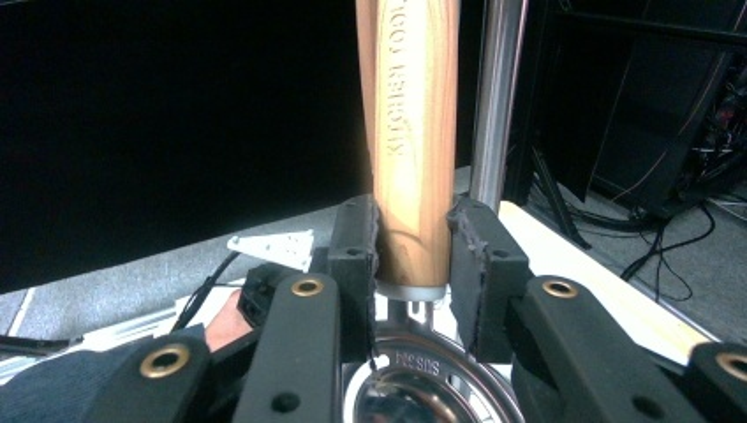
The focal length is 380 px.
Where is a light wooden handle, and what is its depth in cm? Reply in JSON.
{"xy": [416, 23], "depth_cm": 9.4}
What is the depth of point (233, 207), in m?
1.331
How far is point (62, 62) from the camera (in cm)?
91.6
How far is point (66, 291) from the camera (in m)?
1.420
